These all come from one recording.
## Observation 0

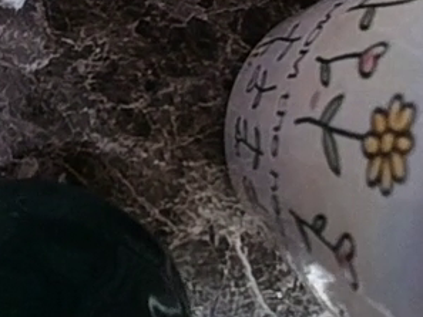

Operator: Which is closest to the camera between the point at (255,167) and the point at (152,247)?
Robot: point at (255,167)
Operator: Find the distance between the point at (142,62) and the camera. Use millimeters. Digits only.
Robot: 147
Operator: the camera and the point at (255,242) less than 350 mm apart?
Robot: Yep
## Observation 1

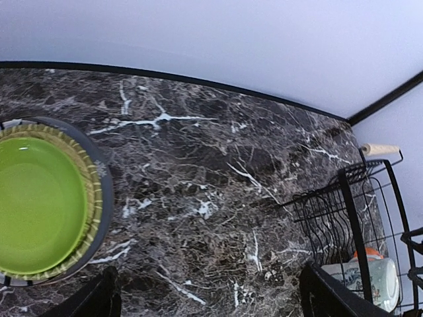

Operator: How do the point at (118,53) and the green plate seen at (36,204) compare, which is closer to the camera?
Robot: green plate seen at (36,204)
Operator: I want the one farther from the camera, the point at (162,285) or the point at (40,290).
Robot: point at (162,285)
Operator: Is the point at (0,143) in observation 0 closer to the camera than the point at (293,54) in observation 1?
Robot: Yep
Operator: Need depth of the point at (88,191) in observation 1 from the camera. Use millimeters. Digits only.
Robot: 232
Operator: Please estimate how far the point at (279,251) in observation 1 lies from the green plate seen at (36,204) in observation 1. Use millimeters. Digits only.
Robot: 375
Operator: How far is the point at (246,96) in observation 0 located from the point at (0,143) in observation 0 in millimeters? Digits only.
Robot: 78
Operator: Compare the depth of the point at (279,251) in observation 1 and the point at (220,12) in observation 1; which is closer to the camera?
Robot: point at (220,12) in observation 1
